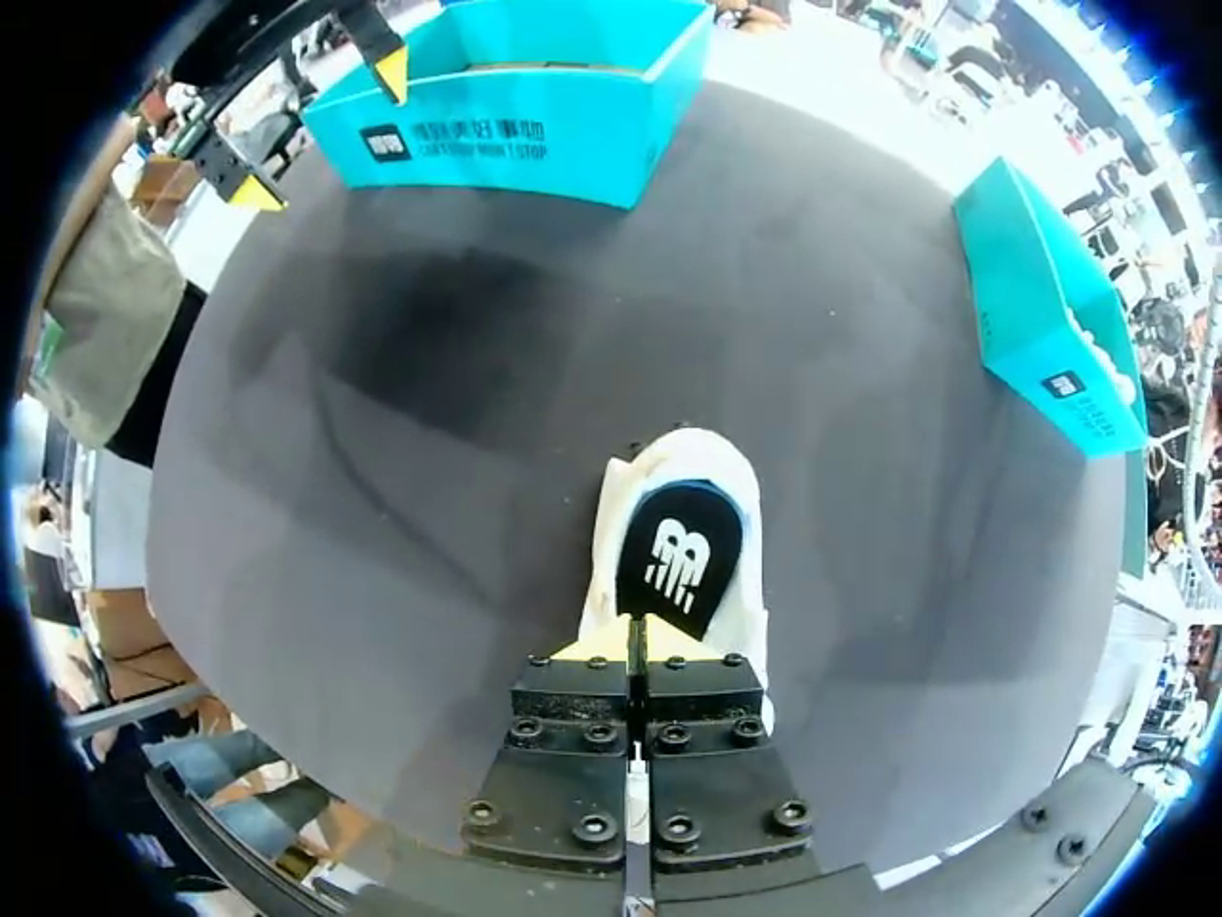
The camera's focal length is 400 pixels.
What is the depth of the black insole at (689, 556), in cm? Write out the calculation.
Real size ≈ 5.8 cm
Edges: (627, 536), (734, 571)
Size in the image = √((734 - 627)² + (571 - 536)²) = 113 px
Depth = focal length × real size / size in the image = 400 × 5.8 / 113 = 20.5 cm
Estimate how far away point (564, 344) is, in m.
0.288
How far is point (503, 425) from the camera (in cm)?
27.8
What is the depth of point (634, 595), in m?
0.210
